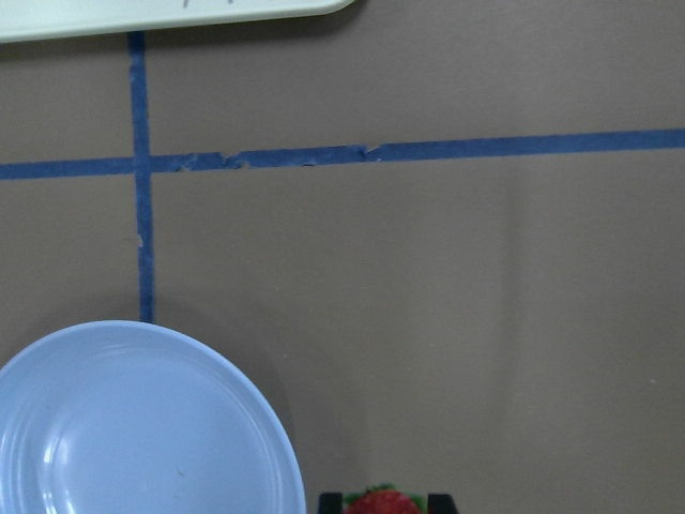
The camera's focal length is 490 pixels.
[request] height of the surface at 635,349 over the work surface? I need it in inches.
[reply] 0.0
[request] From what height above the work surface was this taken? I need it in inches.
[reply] 10.6
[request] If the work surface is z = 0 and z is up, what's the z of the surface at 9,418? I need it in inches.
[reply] 0.7
